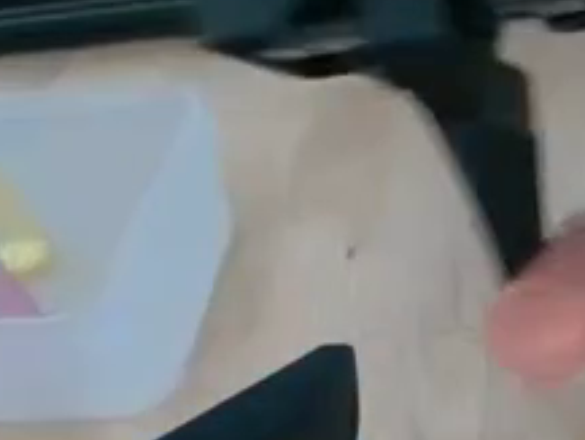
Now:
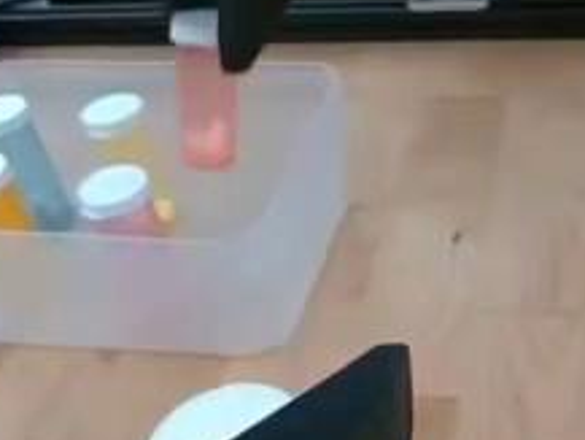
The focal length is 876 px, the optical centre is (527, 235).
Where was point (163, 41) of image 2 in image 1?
[42, 49]
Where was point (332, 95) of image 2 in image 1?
[191, 119]
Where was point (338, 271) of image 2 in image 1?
[226, 304]
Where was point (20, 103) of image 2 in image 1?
out of view
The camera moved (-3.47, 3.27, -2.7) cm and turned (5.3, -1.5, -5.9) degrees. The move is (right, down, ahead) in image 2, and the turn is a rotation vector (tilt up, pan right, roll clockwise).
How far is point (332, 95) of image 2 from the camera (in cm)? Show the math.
In image 1: (191, 119)
Lens distortion: small
With the camera's turn undone = (191, 119) rotated by (-5.3, 1.5, 5.9) degrees = (229, 169)
Parallax in x = 229 − 332 = -103 px
Pixels from centre = 229 − 527 = -298 px
Depth = (focal length × move right − pixels from centre × move ahead) / parallax = (876 × (-3.47) − (-298) × (-2.7)) / (-103) = (-3039.72 − 804.6) / (-103) = -3844.32 / (-103) = 37.3 cm
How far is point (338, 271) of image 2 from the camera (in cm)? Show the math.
In image 1: (226, 304)
Lens distortion: small
With the camera's turn undone = (226, 304) rotated by (-5.3, 1.5, 5.9) degrees = (239, 355)
Parallax in x = 239 − 338 = -99 px
Pixels from centre = 239 − 527 = -288 px
Depth = (focal length × move right − pixels from centre × move ahead) / parallax = (876 × (-3.47) − (-288) × (-2.7)) / (-99) = (-3039.72 − 777.6) / (-99) = -3817.32 / (-99) = 38.6 cm
